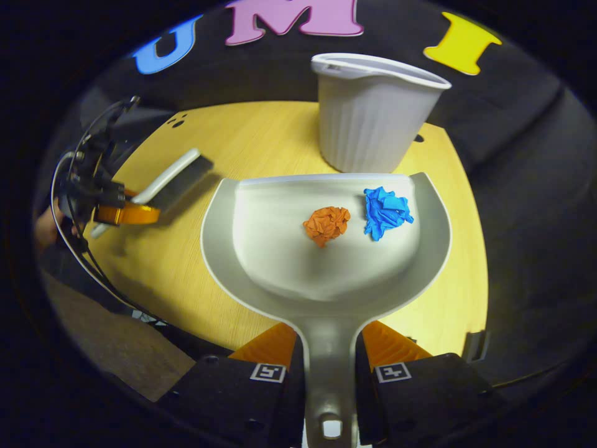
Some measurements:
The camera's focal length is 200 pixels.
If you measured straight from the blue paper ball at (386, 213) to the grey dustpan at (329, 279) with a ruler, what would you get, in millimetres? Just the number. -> 85
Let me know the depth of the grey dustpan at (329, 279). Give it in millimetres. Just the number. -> 162
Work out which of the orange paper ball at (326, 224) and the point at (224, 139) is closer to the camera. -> orange paper ball at (326, 224)
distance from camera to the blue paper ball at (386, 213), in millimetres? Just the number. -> 167
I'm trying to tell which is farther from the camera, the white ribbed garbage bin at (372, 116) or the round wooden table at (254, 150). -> round wooden table
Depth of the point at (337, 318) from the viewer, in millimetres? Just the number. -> 109
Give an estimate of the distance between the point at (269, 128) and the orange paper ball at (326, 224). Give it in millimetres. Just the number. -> 329
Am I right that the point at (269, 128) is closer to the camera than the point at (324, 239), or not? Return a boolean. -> False
